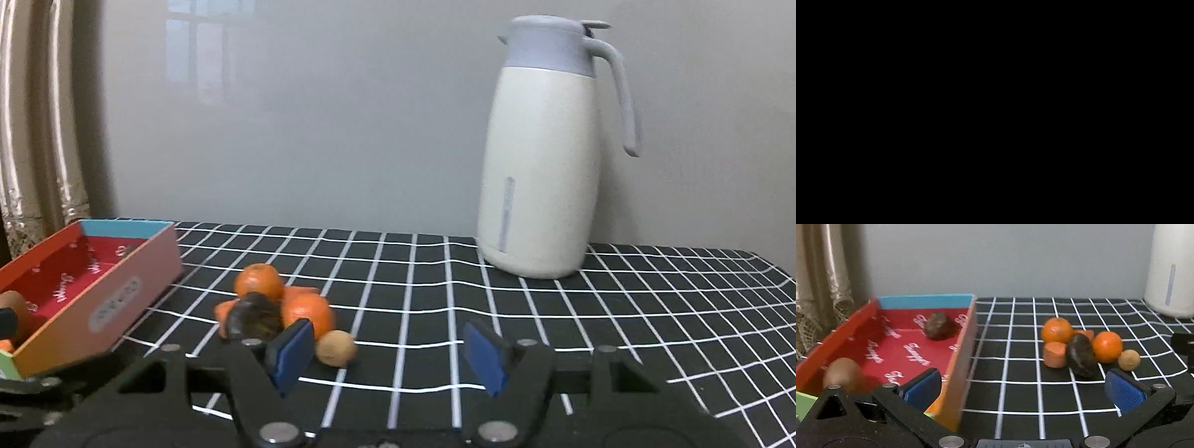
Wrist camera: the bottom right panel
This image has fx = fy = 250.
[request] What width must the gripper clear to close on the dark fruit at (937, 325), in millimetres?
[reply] Maybe 41 millimetres.
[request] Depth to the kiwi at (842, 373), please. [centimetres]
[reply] It's about 18.6 centimetres away.
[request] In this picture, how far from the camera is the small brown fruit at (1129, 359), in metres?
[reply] 0.268 metres, roughly.
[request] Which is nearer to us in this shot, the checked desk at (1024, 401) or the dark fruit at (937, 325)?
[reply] Closer: the checked desk
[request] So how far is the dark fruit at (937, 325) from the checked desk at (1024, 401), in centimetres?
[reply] 16.6 centimetres or so.
